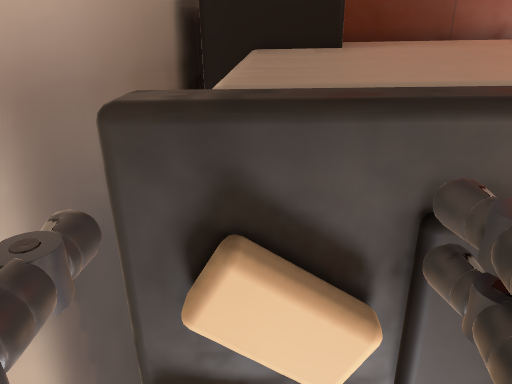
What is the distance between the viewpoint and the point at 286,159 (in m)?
0.175

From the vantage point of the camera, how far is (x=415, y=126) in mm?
167

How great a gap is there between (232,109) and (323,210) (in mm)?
63

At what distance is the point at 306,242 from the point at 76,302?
0.226 meters

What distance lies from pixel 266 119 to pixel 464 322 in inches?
4.15

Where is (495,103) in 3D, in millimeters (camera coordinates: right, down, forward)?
(102, -38, 166)

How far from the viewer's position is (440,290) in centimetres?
12.0

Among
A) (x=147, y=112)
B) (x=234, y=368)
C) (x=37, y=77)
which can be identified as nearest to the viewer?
(x=147, y=112)

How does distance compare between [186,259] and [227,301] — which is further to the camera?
[186,259]

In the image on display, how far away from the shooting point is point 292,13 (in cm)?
63.3

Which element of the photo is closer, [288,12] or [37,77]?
[37,77]

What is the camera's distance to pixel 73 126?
12.46 inches

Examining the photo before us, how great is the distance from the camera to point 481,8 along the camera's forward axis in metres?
0.930

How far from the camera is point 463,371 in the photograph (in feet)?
0.664

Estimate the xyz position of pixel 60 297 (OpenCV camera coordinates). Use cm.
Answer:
(-5.3, 2.9, 10.6)

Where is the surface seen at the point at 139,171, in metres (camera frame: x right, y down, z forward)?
(-0.054, -0.009, 0.180)

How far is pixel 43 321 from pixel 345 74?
22.8cm

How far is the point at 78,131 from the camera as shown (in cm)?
32.5

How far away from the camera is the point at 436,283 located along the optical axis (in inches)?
4.77

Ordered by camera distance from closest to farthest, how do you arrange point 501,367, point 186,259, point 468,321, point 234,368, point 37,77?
point 501,367, point 468,321, point 186,259, point 234,368, point 37,77

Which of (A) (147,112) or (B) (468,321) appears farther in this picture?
(A) (147,112)

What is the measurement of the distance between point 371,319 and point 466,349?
2.21 inches

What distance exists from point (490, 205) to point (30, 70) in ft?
0.913
